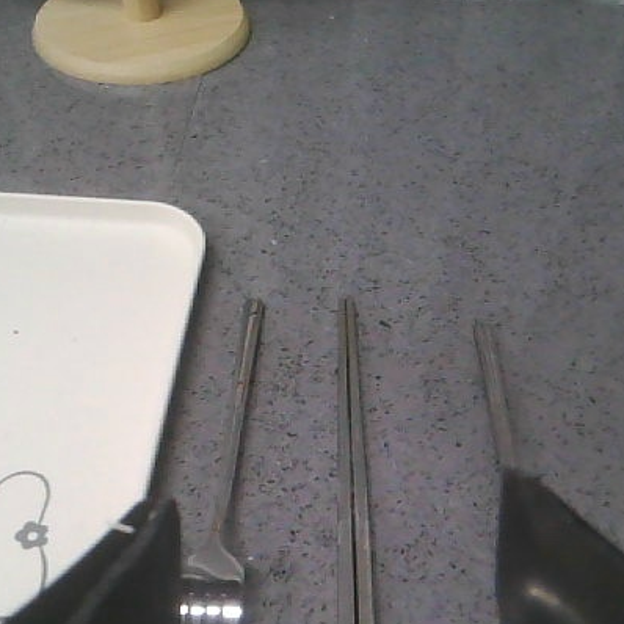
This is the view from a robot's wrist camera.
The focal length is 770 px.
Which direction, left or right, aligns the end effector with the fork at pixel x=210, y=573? left
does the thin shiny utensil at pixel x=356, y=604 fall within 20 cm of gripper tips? yep
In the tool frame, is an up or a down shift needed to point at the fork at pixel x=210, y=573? down
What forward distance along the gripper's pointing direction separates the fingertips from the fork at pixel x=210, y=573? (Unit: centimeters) 13.8 cm
